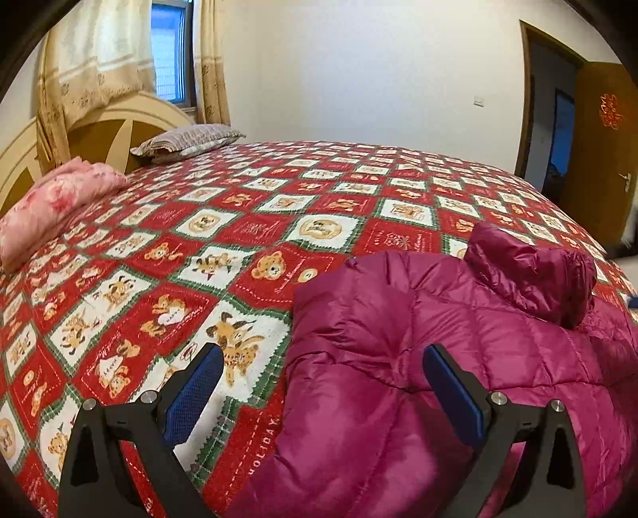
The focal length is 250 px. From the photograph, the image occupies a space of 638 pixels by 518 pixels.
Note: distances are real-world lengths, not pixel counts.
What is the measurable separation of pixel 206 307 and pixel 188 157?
3.644 ft

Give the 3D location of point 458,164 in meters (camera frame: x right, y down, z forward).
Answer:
(0.549, -0.442, 0.805)

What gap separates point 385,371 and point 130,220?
52.0cm

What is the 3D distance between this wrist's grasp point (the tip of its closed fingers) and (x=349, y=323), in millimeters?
17

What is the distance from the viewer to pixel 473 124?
4.684 feet

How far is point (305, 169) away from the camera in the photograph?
1.889 feet

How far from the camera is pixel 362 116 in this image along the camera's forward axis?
5.394ft

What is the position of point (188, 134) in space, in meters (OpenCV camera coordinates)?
(-0.690, -0.725, 0.984)

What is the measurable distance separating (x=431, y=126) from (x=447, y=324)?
2.008 m

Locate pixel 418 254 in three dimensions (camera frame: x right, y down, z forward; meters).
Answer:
(0.083, -0.017, 0.198)

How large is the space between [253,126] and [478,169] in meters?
1.850

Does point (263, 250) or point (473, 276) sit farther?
point (263, 250)

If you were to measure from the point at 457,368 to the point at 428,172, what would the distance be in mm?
659

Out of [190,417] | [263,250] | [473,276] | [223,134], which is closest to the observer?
[190,417]

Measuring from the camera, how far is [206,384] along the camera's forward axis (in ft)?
0.288

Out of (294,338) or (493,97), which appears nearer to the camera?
(294,338)

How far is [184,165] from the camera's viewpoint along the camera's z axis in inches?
32.35

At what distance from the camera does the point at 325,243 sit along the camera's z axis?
0.898ft

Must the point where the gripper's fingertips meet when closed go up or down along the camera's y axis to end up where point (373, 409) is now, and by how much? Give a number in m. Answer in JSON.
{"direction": "down", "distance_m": 0.030}

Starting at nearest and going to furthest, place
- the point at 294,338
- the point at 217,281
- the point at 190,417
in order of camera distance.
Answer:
the point at 190,417 → the point at 294,338 → the point at 217,281

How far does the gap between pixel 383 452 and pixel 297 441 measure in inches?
1.62

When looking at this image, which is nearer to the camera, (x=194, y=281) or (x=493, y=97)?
(x=194, y=281)

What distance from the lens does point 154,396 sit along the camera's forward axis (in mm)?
62

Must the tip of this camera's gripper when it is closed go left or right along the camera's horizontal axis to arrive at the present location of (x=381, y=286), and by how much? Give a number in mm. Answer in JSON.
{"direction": "right", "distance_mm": 39}

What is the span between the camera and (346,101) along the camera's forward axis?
159.9 centimetres

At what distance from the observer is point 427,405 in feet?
0.347

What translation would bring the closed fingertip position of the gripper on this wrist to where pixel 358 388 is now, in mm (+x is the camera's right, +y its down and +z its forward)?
(18, 21, -20)
